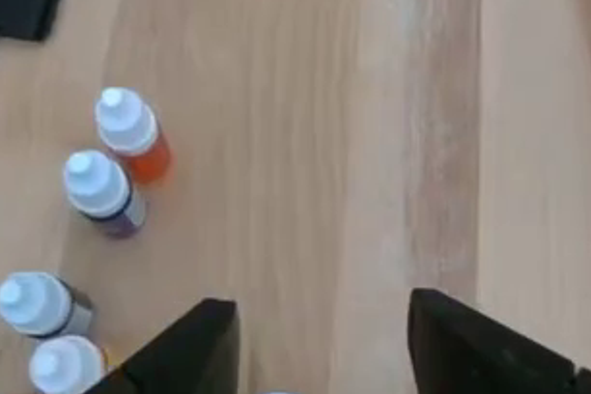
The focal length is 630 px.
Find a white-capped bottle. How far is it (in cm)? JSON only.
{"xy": [101, 194], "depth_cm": 17.9}
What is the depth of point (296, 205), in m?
0.22
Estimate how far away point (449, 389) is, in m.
0.09
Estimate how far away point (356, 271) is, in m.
0.21
